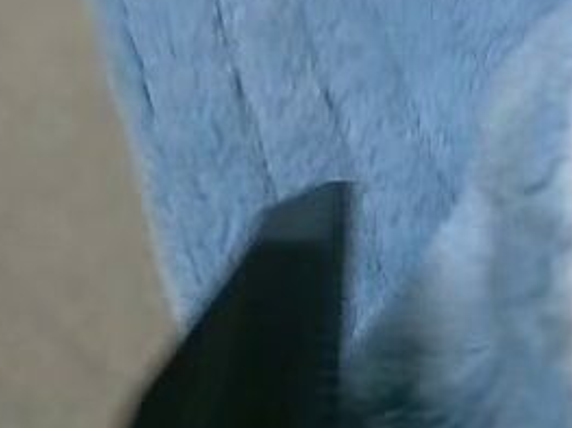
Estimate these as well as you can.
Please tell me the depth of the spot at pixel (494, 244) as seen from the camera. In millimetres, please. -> Measured from the camera, the spot at pixel (494, 244) is 75 mm away.
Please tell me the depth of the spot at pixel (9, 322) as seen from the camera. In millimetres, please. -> Measured from the camera, the spot at pixel (9, 322) is 127 mm away.
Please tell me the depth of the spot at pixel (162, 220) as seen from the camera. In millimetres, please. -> Measured from the camera, the spot at pixel (162, 220) is 126 mm away.
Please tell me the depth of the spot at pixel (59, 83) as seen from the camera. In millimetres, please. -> Measured from the camera, the spot at pixel (59, 83) is 135 mm away.
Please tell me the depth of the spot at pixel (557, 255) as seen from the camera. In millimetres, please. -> Measured from the camera, the spot at pixel (557, 255) is 69 mm away.
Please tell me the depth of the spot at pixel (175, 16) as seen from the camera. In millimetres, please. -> Measured from the camera, the spot at pixel (175, 16) is 118 mm away.
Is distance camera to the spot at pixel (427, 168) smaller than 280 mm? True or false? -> True
